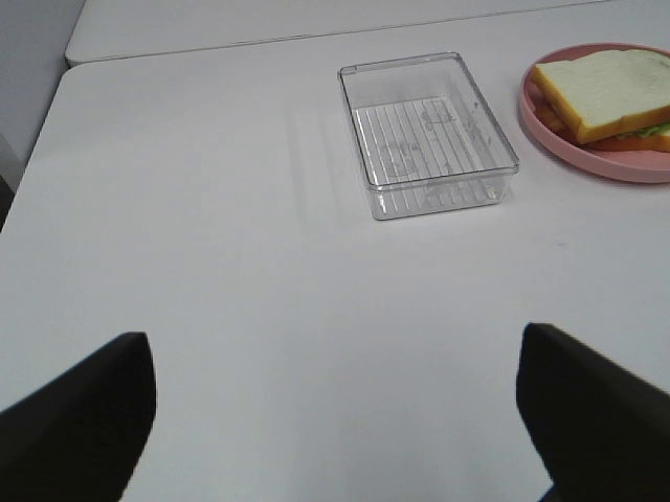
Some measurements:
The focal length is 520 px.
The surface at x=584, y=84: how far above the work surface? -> approx. 2.0 inches
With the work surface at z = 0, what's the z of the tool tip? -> approx. 9.7 inches
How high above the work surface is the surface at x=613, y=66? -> approx. 2.0 inches
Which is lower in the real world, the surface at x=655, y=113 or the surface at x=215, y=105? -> the surface at x=215, y=105
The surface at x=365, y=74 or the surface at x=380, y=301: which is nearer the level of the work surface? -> the surface at x=380, y=301
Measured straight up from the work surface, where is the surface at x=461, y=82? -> approx. 1.4 inches
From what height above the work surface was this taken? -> approx. 14.1 inches
